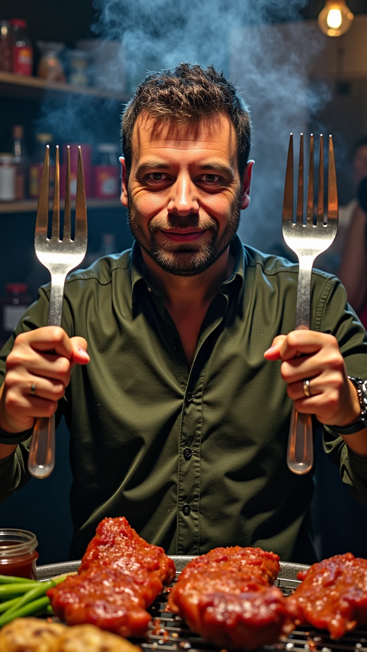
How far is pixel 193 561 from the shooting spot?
42.8 inches

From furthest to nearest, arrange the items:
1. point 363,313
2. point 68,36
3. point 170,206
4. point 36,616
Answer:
point 68,36 → point 363,313 → point 170,206 → point 36,616

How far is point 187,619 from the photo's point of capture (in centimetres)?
92

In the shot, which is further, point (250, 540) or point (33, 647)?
point (250, 540)

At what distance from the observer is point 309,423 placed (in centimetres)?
112

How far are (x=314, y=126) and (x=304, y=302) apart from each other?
2.85 m

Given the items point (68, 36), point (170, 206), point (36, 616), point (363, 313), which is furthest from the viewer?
point (68, 36)

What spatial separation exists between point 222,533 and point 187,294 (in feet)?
1.95

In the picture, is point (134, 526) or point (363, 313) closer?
point (134, 526)

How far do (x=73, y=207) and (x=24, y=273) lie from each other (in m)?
0.46

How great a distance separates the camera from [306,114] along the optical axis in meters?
3.76

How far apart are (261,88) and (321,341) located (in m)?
3.15

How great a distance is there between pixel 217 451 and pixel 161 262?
0.47 metres

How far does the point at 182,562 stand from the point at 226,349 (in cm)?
58

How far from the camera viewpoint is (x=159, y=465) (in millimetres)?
1610

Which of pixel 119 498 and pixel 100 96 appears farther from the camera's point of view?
pixel 100 96

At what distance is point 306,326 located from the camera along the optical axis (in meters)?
1.12

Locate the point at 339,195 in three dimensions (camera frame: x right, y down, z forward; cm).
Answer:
(85, -71, 365)

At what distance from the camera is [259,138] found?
3971mm

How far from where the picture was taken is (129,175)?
1710 millimetres

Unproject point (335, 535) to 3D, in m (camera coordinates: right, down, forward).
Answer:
(0.62, 0.86, 2.76)

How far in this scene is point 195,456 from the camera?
5.26 feet

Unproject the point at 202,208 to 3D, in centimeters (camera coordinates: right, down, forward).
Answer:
(4, -28, 158)
